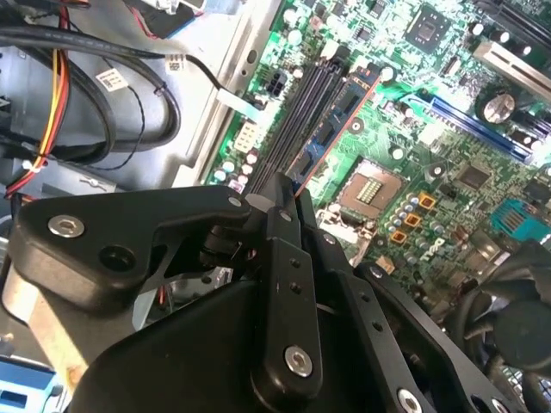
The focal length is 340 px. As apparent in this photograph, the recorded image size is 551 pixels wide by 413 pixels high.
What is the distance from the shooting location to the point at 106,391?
0.050 meters

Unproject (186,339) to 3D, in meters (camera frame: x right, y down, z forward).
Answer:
(-0.017, 0.025, 0.065)

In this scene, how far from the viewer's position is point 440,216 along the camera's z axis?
28.0cm

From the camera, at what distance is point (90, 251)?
0.066 meters

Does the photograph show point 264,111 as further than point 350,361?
Yes

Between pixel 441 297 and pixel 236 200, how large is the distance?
10.02 inches

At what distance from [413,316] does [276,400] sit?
0.190 ft

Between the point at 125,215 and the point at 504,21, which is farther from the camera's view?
the point at 504,21

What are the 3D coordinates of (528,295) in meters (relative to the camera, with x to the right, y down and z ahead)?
(0.165, 0.058, 0.219)

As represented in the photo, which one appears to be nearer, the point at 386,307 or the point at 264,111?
the point at 386,307

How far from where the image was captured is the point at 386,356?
7.2cm

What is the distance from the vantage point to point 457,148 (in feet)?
0.825

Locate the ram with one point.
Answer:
(337, 126)

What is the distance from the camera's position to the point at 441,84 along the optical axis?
229mm

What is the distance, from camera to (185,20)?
0.184 metres

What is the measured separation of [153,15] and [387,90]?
5.99 inches

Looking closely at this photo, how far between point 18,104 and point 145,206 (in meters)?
0.230

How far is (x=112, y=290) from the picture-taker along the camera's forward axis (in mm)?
64
